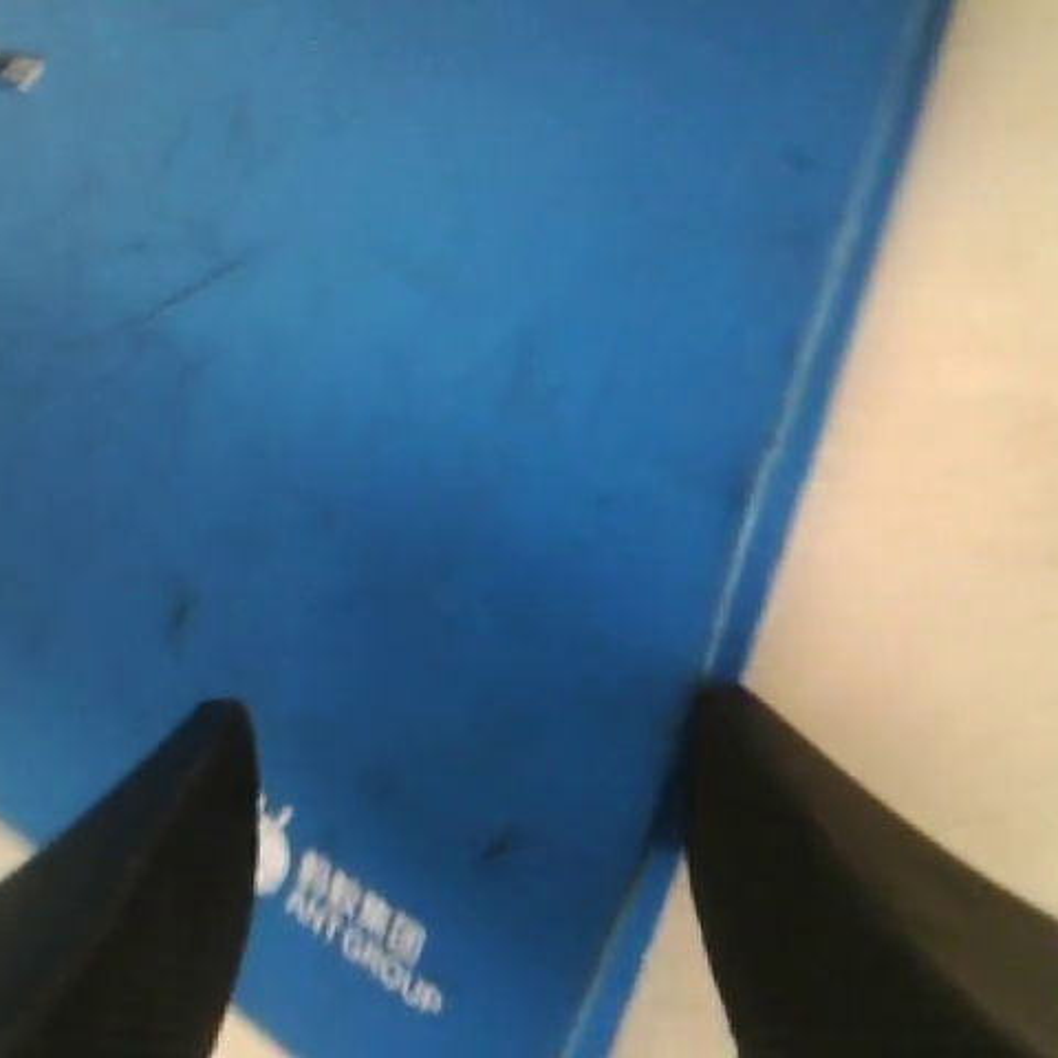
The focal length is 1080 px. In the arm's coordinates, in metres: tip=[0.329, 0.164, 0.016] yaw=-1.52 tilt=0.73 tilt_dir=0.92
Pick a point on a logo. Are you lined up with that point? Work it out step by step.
Logo: at (349, 929)
Going straight down, the gripper lands at: (491, 766)
Gap right in the picture ≈ -0.019 m
Gap up in the picture ≈ -0.021 m
Picture right, in the arm's axes = (cos(yaw), sin(yaw)) = (cos(-1.52), sin(-1.52)) = (0.051, -0.999)
Picture up, in the arm's axes = (-sin(yaw), cos(yaw)) = (0.999, 0.051)
Move = gap right * picture right + gap up * picture up = -0.019 * (0.051, -0.999) + (-0.021) * (0.999, 0.051) = (-0.022, 0.018) m
New position = tip + move = (0.329, 0.164) + (-0.022, 0.018) = (0.307, 0.182) m
Length of the move = sqrt((-0.022)^2 + 0.018^2) = 0.028 m
Lined up (within 0.02 m)? 0.028 >= 0.02, so no
